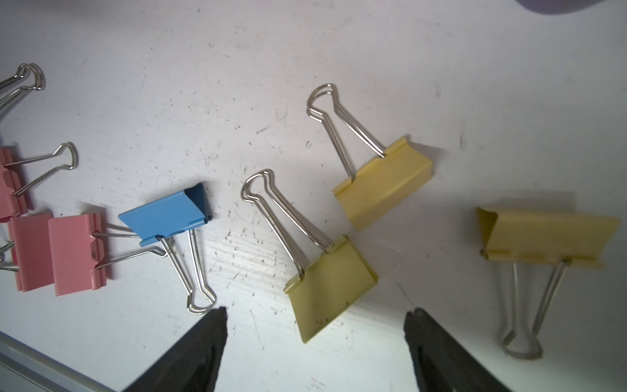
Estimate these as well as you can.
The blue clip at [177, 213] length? It comes to about 5.4 centimeters.
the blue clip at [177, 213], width Somewhere near 2.6 centimeters.
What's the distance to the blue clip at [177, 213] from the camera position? Approximately 14.1 centimeters.
